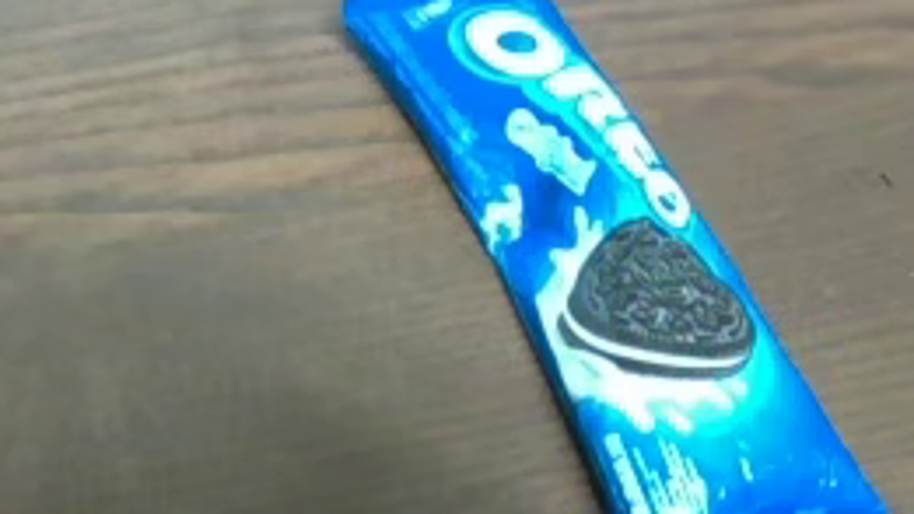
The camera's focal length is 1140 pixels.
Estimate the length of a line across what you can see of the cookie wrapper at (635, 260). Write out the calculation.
Real size ≈ 4.9 cm
Opposite edges: (529, 328), (701, 220)
Apparent size = √((701 − 529)² + (328 − 220)²) = 203 px
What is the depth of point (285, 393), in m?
0.288
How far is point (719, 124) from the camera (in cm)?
32.6
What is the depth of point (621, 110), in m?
0.290
